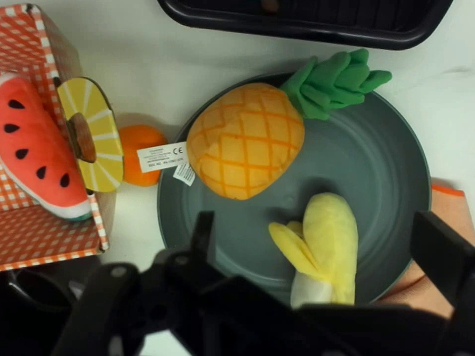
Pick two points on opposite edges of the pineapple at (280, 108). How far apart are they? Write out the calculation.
Real size: about 14.2 cm
Opposite edges: (201, 179), (345, 51)
Apparent size = sqrt((345 - 201)^2 + (179 - 51)^2) = 193 px
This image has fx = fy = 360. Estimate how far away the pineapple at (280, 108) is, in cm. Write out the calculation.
Depth = focal length * real size / apparent size = 360 * 14.2 / 193 = 26.5 cm
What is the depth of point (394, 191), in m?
0.351
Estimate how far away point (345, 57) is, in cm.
26.0
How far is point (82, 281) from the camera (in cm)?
32.8
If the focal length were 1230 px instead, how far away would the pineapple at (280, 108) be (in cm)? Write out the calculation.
Depth = focal length * real size / apparent size = 1230 * 14.2 / 193 = 90.5 cm
